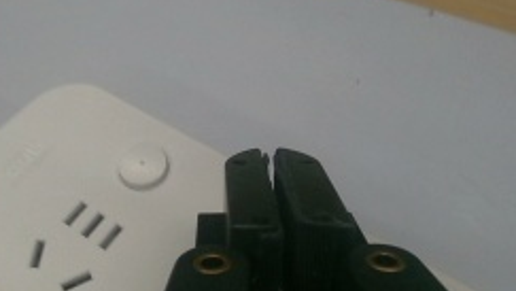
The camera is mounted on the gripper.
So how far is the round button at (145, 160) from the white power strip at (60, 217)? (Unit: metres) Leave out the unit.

0.028

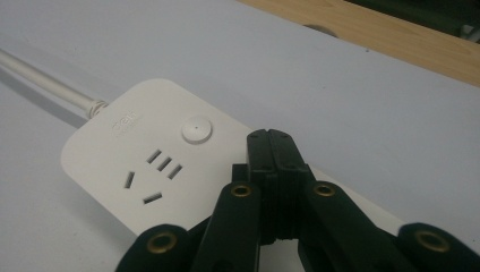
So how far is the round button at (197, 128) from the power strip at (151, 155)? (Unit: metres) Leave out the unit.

0.025

